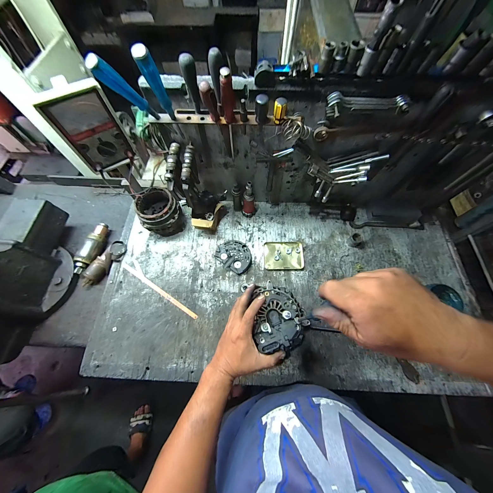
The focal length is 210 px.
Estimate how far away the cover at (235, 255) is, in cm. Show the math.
Opposite edges: (214, 257), (251, 257)
True span across the line of sight ≈ 12.2 cm
Span in the image = 251 − 214 = 37 px
Depth = focal length × true span ÷ span in the image = 210 × 12.2 ÷ 37 = 69.2 cm
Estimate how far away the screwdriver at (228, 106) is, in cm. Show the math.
Opposite edges: (224, 66), (233, 158)
True span across the line of sight ≈ 20.6 cm
Span in the image = √((233 − 224)² + (158 − 66)²) = 92 px
Depth = focal length × true span ÷ span in the image = 210 × 20.6 ÷ 92 = 47.0 cm
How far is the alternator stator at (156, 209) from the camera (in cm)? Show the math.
Opposite edges: (135, 211), (182, 211)
True span across the line of sight ≈ 15.7 cm
Span in the image = 182 − 135 = 47 px
Depth = focal length × true span ÷ span in the image = 210 × 15.7 ÷ 47 = 70.1 cm
